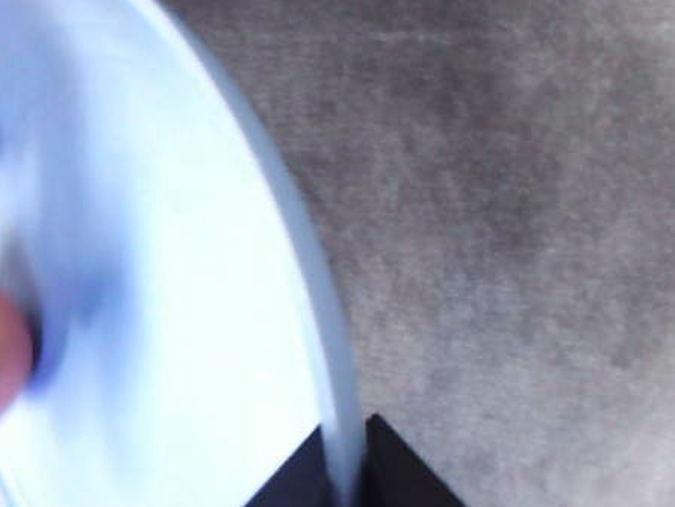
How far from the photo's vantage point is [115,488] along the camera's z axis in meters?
0.181

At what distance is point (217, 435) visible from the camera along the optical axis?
6.01 inches

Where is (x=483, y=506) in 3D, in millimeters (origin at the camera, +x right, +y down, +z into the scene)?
(39, 68, 182)

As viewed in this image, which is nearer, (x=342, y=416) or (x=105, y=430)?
(x=342, y=416)

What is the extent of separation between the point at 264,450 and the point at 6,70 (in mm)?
114

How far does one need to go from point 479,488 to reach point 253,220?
10.1cm

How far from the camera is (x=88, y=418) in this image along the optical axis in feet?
0.616

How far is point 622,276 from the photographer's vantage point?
0.158 m

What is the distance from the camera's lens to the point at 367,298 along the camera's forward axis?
0.202m

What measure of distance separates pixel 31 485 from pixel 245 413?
9.7 cm

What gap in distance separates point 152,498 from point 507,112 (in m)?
0.132

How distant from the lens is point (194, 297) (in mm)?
154

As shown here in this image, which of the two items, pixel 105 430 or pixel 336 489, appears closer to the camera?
pixel 336 489

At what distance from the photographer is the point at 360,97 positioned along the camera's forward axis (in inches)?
7.91

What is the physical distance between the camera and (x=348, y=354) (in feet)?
0.326

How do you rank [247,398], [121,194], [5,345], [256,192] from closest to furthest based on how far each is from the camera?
[256,192] → [247,398] → [121,194] → [5,345]

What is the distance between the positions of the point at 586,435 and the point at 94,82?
0.466 ft

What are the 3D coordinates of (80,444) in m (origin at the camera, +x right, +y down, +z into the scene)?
(-0.071, 0.053, 0.190)

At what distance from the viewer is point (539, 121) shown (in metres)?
0.169

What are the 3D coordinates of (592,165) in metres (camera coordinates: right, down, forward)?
(0.060, -0.021, 0.161)

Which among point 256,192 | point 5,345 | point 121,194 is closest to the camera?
point 256,192

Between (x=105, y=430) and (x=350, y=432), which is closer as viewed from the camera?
(x=350, y=432)

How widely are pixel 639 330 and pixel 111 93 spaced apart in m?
0.131
